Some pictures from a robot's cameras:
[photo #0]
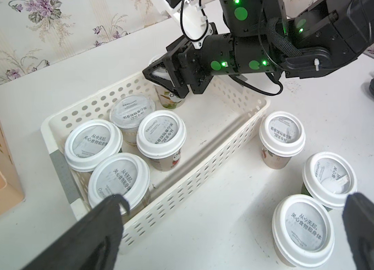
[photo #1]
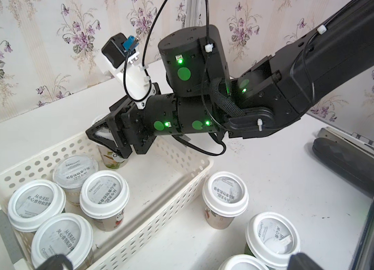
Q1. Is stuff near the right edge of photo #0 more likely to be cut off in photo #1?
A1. No

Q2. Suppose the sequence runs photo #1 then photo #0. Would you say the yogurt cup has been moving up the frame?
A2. Yes

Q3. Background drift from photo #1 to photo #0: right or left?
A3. Right

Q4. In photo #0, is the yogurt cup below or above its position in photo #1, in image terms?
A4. Above

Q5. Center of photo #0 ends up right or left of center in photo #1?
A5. Left

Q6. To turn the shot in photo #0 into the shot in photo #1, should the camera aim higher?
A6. Yes

